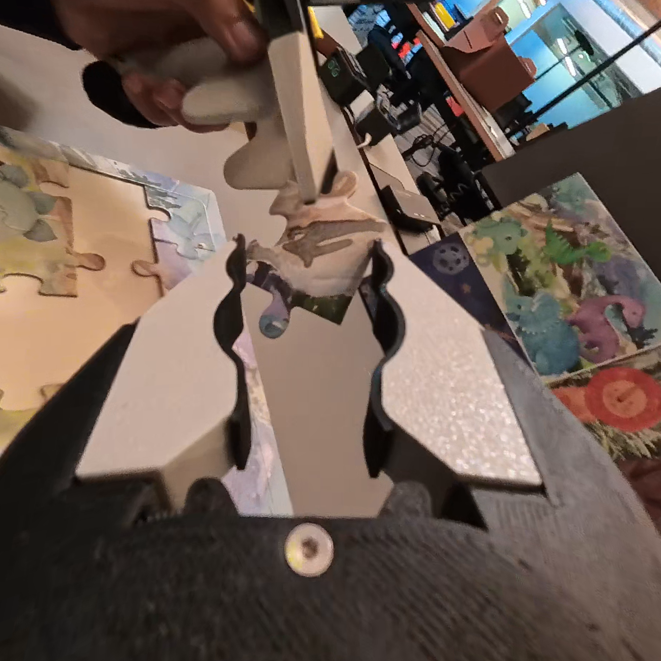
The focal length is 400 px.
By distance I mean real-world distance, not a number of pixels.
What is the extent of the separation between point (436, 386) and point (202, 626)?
2.06 inches

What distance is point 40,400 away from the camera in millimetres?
172

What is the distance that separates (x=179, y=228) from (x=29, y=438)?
22.3cm

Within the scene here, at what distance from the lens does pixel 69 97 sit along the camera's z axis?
0.238 meters

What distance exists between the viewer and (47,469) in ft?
0.210

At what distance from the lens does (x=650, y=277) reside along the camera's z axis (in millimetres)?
318

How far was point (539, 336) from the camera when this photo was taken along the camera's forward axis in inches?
13.55

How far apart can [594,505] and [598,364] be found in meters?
0.313

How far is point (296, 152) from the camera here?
0.136 m

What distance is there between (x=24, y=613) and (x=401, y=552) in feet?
0.144

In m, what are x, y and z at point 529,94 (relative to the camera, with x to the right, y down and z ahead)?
(2.344, -2.824, 4.443)

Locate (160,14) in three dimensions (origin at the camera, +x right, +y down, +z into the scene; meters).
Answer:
(-0.086, -0.159, 0.173)

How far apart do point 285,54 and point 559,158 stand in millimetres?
351

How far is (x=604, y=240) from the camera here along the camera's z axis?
330 mm

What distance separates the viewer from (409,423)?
0.242 ft

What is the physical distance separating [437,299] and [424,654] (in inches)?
2.82

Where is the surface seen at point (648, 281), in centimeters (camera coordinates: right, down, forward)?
(24.7, -4.2, 31.8)

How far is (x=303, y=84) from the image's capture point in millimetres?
134
